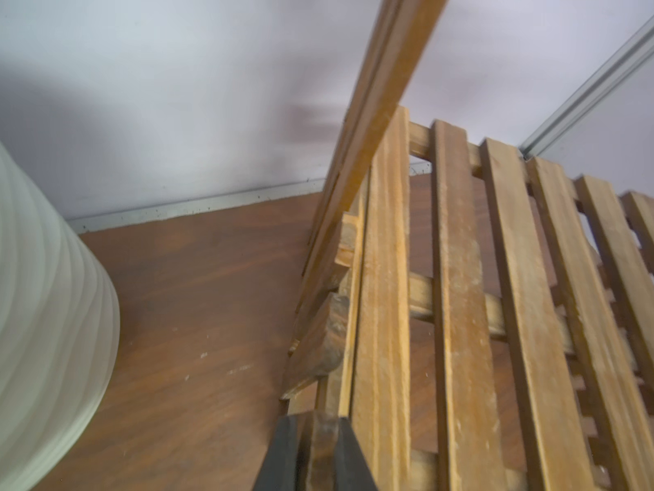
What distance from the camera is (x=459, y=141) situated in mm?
179

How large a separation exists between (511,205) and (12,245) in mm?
227

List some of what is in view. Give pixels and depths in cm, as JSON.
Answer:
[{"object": "white ribbed plant pot", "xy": [3, 298], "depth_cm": 8.8}]

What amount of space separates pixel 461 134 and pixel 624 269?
11.2 cm

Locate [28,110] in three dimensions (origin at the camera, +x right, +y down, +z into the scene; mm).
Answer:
(-198, -84, 177)

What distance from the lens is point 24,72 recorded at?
16.4 cm

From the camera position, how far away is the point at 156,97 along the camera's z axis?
0.682 ft

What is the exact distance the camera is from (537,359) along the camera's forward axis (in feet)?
0.390

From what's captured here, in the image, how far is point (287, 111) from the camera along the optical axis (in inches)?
10.62

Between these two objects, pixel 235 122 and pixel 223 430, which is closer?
pixel 223 430

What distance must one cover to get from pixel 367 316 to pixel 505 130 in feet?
1.646

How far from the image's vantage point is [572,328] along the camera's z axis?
0.137 meters

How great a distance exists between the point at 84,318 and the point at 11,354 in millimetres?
46

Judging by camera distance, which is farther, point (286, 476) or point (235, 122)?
point (235, 122)

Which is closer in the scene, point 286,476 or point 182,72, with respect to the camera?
point 286,476

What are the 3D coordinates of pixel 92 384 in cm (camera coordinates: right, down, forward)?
(-14.7, 8.1, 15.9)

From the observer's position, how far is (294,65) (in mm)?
239

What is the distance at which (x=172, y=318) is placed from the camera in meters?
0.231
